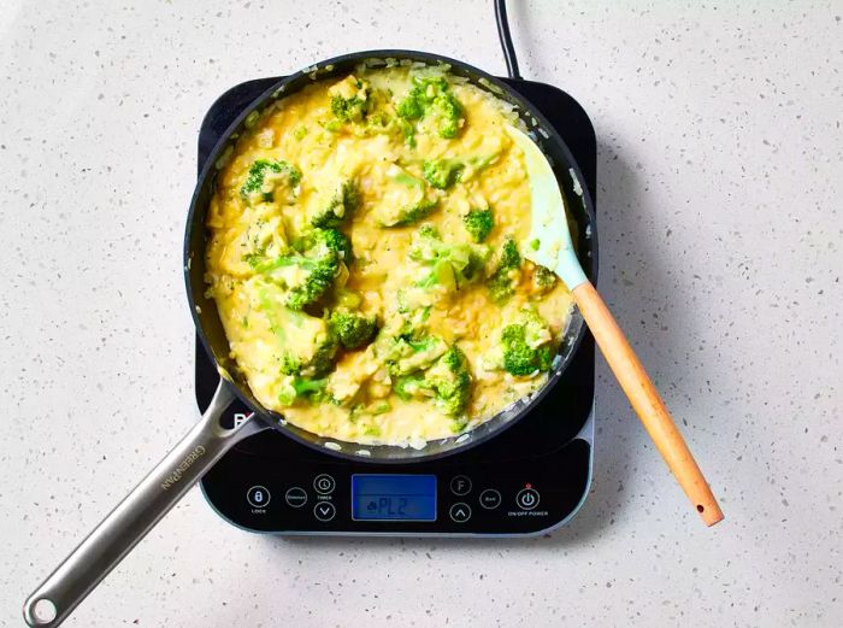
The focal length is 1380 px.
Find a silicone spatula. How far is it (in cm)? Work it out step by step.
Pixel: (605, 326)
Endpoints: (507, 127), (713, 524)
Size in the image = √((713 - 507)² + (524 - 127)²) = 447 px
True size ≈ 29.7 cm
Distance from the camera = focal length × true size / size in the image = 1380 × 29.7 / 447 = 91.7 cm
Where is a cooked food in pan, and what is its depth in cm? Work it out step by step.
Pixel: (381, 257)
Endpoints: (334, 80), (431, 438)
Size in the image = √((431 - 334)² + (438 - 80)²) = 371 px
True size ≈ 25.8 cm
Distance from the camera = focal length × true size / size in the image = 1380 × 25.8 / 371 = 96.0 cm
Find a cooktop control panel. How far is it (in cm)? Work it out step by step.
Pixel: (401, 494)
Endpoints: (210, 498), (585, 487)
Size in the image = √((585 - 210)² + (498 - 487)²) = 375 px
True size ≈ 27.9 cm
Distance from the camera = focal length × true size / size in the image = 1380 × 27.9 / 375 = 102.7 cm
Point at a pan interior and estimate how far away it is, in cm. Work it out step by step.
Pixel: (211, 315)
Endpoints: (204, 344), (572, 159)
Size in the image = √((572 - 204)² + (344 - 159)²) = 412 px
True size ≈ 28.6 cm
Distance from the camera = focal length × true size / size in the image = 1380 × 28.6 / 412 = 95.8 cm
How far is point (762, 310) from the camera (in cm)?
106.7
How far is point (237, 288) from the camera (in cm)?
96.7
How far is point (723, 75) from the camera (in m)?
1.070
